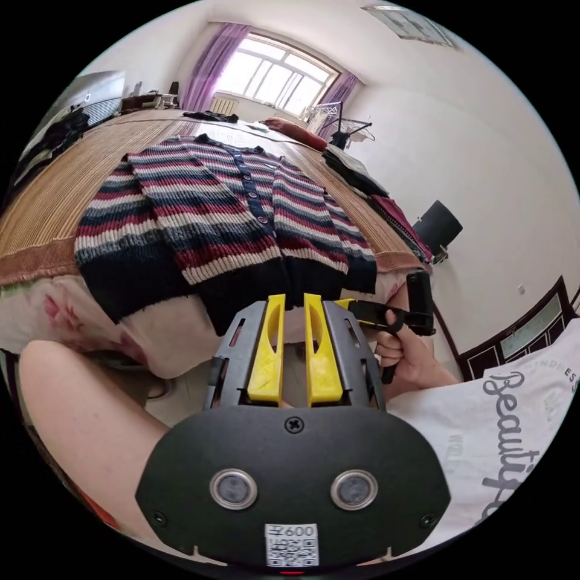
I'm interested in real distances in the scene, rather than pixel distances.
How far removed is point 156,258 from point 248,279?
14.7cm

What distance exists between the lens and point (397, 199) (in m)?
3.021

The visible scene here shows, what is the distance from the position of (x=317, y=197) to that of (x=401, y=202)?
368.2 cm

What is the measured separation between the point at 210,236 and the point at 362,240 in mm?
494

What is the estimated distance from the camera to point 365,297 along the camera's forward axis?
477 millimetres

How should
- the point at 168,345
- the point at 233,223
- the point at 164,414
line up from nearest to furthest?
the point at 168,345, the point at 233,223, the point at 164,414

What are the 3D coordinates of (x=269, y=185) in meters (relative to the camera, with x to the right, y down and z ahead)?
(-0.082, -0.373, 0.516)

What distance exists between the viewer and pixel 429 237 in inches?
90.54

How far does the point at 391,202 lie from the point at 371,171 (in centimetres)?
343.5

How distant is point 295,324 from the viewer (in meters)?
0.385

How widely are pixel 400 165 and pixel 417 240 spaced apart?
349.4cm

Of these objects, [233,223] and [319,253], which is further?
[319,253]

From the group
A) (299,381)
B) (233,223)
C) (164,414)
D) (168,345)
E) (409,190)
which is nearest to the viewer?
(168,345)

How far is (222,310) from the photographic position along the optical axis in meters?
0.253

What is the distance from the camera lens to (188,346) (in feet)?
0.852

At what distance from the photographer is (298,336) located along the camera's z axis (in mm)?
415

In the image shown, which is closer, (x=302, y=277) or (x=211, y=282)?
(x=211, y=282)

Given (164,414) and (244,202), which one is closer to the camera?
(244,202)

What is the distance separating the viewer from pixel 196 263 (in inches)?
8.84

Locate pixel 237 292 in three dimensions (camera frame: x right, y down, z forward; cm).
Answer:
(-8.8, -0.4, 26.4)

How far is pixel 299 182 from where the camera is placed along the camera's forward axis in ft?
2.068

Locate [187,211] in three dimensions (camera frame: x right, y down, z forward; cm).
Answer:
(-19.4, -15.2, 25.7)

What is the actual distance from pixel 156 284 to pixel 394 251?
2.525 ft
